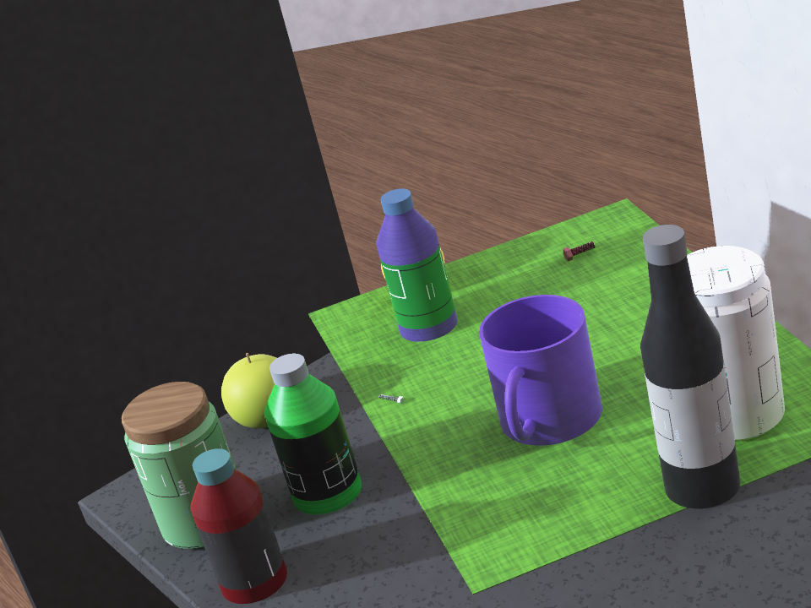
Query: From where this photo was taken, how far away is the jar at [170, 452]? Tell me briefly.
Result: About 1.20 meters.
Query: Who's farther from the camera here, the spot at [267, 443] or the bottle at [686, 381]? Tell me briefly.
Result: That would be the spot at [267, 443].
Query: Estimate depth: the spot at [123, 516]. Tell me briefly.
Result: Maybe 1.33 meters.
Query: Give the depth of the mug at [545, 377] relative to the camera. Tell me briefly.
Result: It's 1.24 meters away.
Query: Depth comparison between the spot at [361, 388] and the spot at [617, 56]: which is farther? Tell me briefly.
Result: The spot at [617, 56], I'd say.
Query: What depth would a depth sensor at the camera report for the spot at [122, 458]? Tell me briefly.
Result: I'd estimate 1.80 meters.
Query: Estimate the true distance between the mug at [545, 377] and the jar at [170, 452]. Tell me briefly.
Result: About 0.32 meters apart.
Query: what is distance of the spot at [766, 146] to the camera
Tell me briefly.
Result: About 1.67 meters from the camera.
